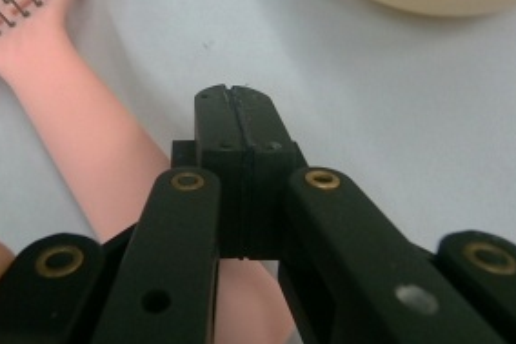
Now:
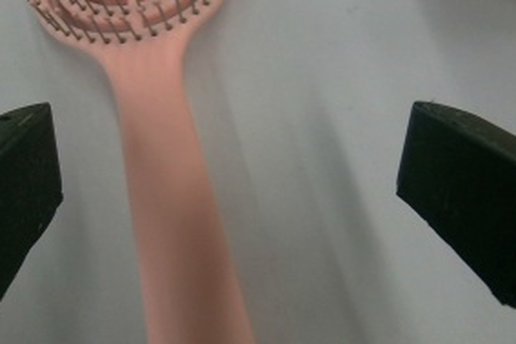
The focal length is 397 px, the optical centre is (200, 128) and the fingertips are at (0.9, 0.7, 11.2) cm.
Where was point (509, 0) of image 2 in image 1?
[368, 21]
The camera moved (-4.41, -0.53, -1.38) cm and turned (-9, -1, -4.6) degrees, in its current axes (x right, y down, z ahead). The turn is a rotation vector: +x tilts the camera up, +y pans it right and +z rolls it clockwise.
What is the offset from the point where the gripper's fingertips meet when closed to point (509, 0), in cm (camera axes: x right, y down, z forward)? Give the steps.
Same point in image 1: (368, 21)
Lens distortion: small
With the camera's turn undone = (368, 21) rotated by (9, 1, 4.6) degrees = (397, -35)
Parallax in x = 397 − 509 = -112 px
Pixels from centre = 397 − 200 = 197 px
Depth = (focal length × move right − pixels from centre × move ahead) / parallax = (397 × (-4.41) − 197 × (-1.38)) / (-112) = (-1750.77 − (-271.86)) / (-112) = -1478.91 / (-112) = 13.2 cm
Right of the camera = (x − centre x) × depth / focal length = (509 − 200) × 13.2 / 397 = 10.3 cm
Down from the camera = (y − centre y) × depth / focal length = (0 − 128) × 13.2 / 397 = -4.3 cm
Offset = (right, down, depth) − fingertips = (10.3, -4.3, 13.2) − (0.9, 0.7, 11.2) = (9.4, -5.0, 2.0) cm
Between the fingers? no
